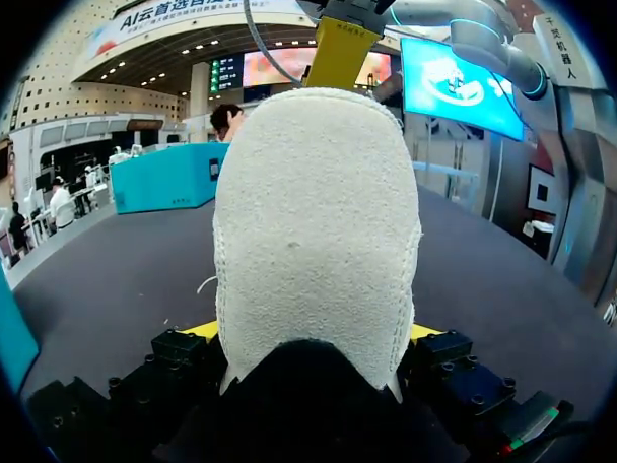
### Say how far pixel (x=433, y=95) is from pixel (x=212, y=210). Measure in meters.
1.567 meters

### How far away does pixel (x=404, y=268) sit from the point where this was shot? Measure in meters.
0.056 meters

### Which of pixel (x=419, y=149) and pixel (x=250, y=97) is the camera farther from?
Pixel (x=250, y=97)

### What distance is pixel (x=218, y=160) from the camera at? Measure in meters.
0.503 meters

